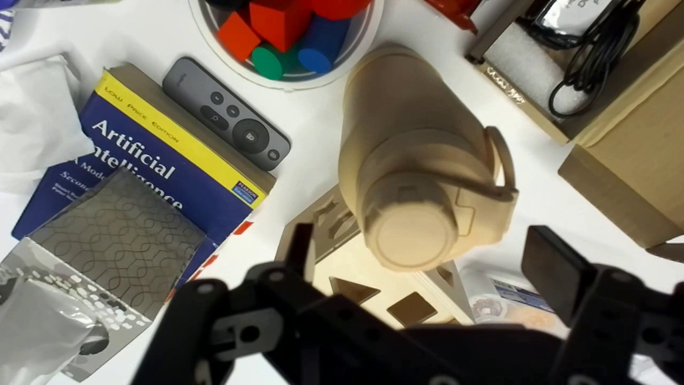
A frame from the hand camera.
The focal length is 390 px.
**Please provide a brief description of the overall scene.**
A cluttered white surface is viewed from above, with black gripper parts visible along the lower edge. A tan bottle stands near the centre by a wooden box with shaped holes, while a book and a grey remote control lie to the left. A clear container of colourful blocks is at the top, and an open cardboard box holding a black cable is at the upper right.

**Measure how much further back the spot at x=92, y=81 is relative to the spot at x=314, y=361. Give it in mm.**
The spot at x=92, y=81 is 300 millimeters farther back.

**What's the difference between how far the spot at x=24, y=314 is and how far the cap @ x=411, y=232 is from the camera? Give it in mm.**
Depth difference is 122 millimeters.

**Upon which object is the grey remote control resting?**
On the blue and yellow book.

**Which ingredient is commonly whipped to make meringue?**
Egg whites.

